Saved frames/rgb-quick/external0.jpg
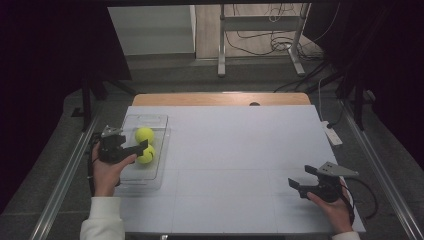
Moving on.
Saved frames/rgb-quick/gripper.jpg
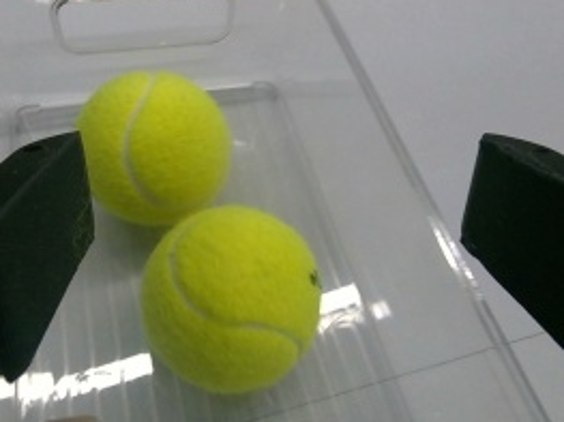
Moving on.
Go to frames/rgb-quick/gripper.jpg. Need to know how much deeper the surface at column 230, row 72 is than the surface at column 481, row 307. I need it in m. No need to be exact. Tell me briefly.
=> About 0.13 metres.
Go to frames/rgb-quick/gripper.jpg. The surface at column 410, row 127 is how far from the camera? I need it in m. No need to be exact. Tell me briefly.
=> Somewhere near 0.29 metres.
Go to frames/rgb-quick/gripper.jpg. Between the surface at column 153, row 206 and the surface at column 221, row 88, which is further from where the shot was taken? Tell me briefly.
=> It's the surface at column 221, row 88.
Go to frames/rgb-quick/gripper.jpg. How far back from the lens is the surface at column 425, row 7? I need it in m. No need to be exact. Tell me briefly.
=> The camera is 0.36 metres from the surface at column 425, row 7.
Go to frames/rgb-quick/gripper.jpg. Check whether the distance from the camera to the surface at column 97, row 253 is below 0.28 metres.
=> yes
